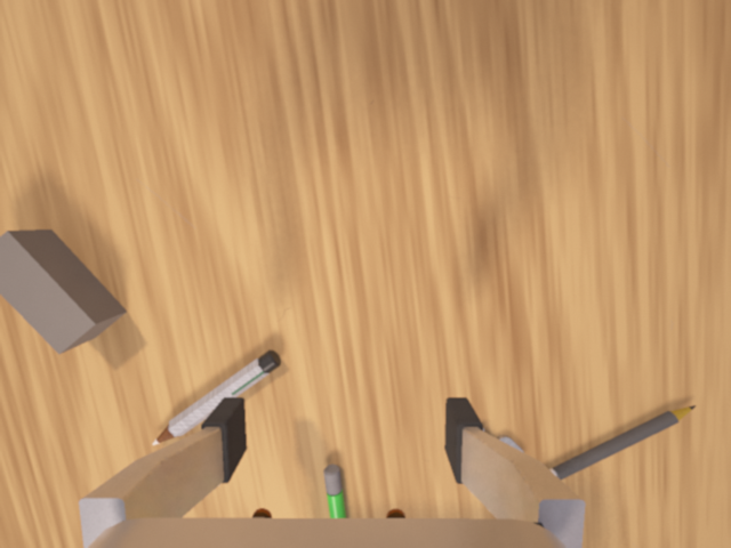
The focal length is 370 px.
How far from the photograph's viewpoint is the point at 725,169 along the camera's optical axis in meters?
0.202

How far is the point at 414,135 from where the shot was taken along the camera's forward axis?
196 millimetres

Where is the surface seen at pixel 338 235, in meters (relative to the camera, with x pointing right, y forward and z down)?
(-0.015, 0.202, -0.021)

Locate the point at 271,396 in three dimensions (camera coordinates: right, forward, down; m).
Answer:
(-0.054, 0.215, 0.071)

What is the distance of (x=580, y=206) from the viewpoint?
0.203 meters

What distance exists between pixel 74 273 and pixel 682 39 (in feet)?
1.096

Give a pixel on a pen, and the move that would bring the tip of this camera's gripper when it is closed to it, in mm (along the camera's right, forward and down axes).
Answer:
(619,442), offset (157, 53, 32)

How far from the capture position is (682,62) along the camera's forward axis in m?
0.193

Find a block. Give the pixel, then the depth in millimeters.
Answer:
[54,289], 178 millimeters

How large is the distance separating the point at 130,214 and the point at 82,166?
0.109 feet

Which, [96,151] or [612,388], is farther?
[612,388]

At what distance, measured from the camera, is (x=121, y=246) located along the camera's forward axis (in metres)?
0.200

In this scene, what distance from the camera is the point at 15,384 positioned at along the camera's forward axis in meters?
0.210

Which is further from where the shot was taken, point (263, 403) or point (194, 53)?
point (263, 403)

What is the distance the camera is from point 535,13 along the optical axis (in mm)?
188

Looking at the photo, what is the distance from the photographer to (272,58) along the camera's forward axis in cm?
18.9

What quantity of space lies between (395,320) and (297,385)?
0.223 ft

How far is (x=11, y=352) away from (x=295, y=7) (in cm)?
24.0

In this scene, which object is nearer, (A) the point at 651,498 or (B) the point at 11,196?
(B) the point at 11,196

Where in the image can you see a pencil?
(218, 393)
